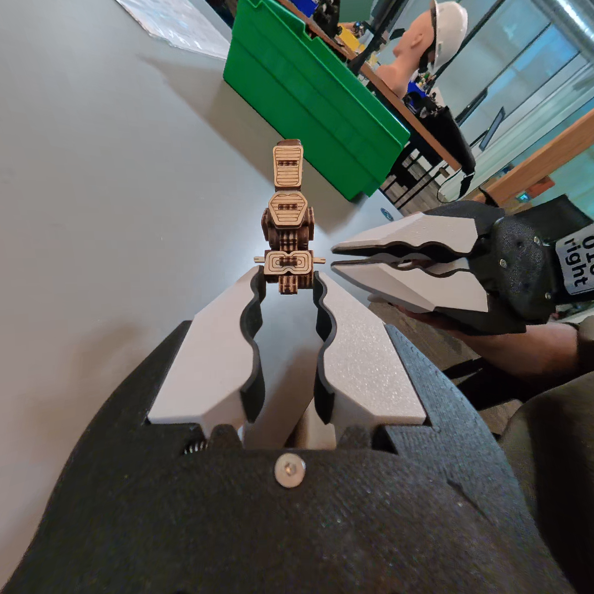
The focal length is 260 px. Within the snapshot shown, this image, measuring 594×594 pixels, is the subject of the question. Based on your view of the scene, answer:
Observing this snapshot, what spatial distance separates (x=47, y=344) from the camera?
112 mm

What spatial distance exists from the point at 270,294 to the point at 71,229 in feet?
0.422

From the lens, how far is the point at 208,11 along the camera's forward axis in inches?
20.29

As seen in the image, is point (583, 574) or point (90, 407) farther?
point (583, 574)

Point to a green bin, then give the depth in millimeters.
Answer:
(312, 98), 345 millimeters

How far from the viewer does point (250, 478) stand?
0.161 ft

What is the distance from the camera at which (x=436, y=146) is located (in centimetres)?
132.6

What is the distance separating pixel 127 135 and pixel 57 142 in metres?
0.053

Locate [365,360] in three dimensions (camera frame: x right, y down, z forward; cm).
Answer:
(2.1, 2.0, 7.9)

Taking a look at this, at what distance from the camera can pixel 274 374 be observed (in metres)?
0.170

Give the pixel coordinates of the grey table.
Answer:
(87, 187)

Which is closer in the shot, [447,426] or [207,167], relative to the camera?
[447,426]

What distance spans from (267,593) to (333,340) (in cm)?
5.9

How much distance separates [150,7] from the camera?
36.1 cm

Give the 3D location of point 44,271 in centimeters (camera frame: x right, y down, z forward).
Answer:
(-12.5, -1.3, 12.6)

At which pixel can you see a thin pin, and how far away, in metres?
[320, 260], 0.149 metres

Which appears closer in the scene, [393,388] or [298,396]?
[393,388]

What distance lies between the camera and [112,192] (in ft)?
0.562

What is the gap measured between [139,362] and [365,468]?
12.1cm

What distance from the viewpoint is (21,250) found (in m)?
0.125
